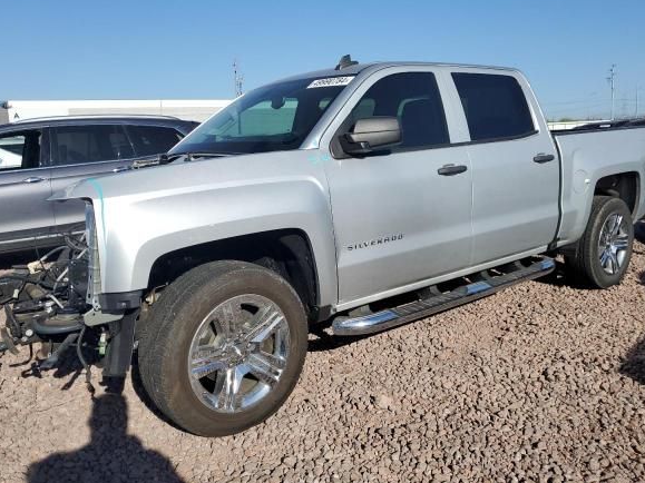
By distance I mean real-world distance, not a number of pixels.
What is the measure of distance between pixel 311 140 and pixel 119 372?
1.67m

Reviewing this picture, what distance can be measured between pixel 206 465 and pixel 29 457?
0.94m

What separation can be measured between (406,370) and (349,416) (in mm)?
711

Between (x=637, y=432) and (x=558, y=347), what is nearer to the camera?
(x=637, y=432)

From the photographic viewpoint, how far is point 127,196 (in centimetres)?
278

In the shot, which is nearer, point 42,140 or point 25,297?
point 25,297

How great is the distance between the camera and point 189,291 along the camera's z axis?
2.94 metres

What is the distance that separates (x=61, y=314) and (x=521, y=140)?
11.6ft

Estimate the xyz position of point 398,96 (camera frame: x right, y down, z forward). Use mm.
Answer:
(526, -1011, 4040)

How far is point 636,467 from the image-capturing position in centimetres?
275

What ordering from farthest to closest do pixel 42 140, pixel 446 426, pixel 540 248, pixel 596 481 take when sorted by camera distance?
pixel 42 140, pixel 540 248, pixel 446 426, pixel 596 481

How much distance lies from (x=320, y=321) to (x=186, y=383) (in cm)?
95

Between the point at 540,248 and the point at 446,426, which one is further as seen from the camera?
the point at 540,248

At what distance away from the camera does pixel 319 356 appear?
4214mm

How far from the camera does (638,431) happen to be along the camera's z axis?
3.06 m

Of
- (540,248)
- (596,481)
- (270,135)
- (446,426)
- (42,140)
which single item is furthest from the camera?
(42,140)

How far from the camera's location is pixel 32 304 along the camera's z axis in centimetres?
340

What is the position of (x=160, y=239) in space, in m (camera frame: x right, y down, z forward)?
(-0.79, -0.01, 2.83)

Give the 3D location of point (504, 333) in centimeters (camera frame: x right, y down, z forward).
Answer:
(140, 71, 452)

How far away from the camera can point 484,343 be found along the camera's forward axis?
14.2 feet

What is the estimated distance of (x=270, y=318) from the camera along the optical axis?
322cm

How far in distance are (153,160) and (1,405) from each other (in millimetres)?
1772

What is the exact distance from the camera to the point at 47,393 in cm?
375
